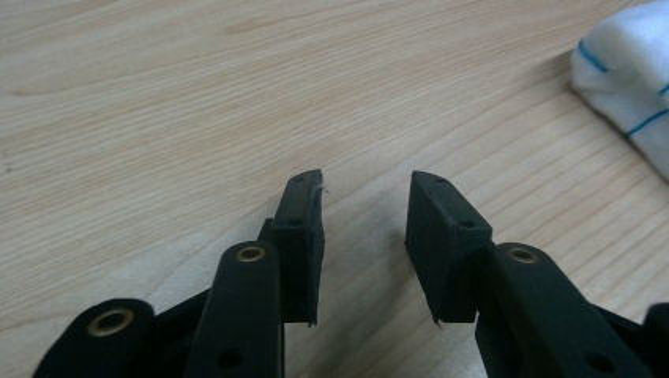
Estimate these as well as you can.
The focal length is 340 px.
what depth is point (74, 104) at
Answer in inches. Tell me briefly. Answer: Point (74, 104) is at a depth of 5.4 inches.
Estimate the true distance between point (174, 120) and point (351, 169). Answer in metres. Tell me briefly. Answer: Between point (174, 120) and point (351, 169), the distance is 0.072 metres.
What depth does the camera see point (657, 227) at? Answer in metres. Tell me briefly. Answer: Relative to the camera, point (657, 227) sits at a depth of 0.112 metres.
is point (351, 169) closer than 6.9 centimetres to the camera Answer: No
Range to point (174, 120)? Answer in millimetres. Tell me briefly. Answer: The estimated depth of point (174, 120) from the camera is 133 millimetres.
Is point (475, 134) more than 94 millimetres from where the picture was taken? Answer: Yes
